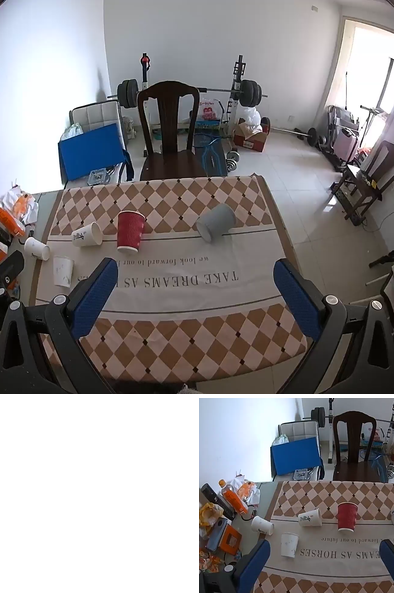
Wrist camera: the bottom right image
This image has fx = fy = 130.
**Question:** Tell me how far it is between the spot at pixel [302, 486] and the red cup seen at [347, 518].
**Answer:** 330 mm

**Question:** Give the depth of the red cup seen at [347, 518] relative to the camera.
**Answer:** 473 mm

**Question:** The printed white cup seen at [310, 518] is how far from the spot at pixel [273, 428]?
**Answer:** 1046 mm

